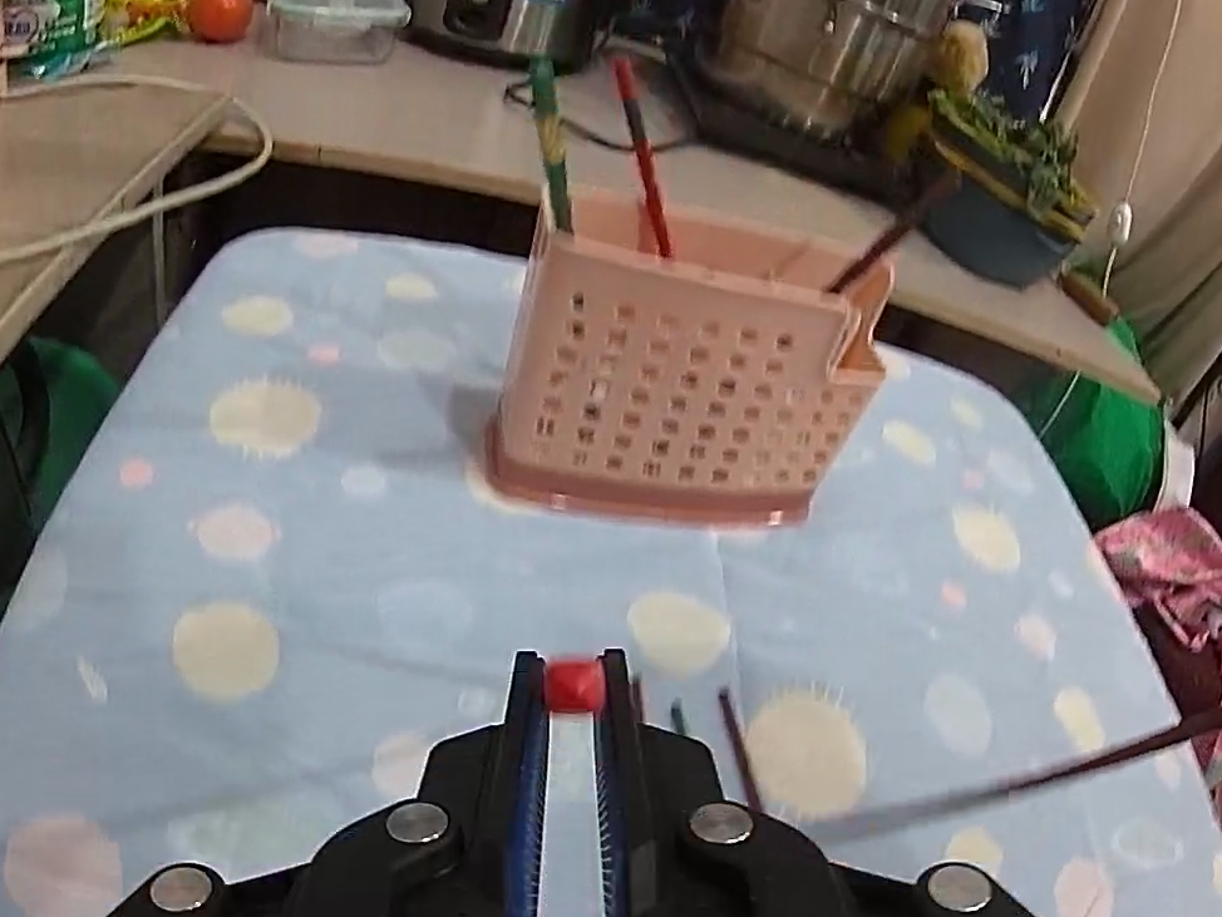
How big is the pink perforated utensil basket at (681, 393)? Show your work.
True size ~ 15.8 cm
Edges: (663, 518), (724, 215)
Apparent size = sqrt((724 - 663)**2 + (518 - 215)**2) = 309 px
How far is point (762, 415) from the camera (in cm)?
36.4
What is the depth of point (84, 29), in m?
0.54
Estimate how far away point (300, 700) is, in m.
0.28
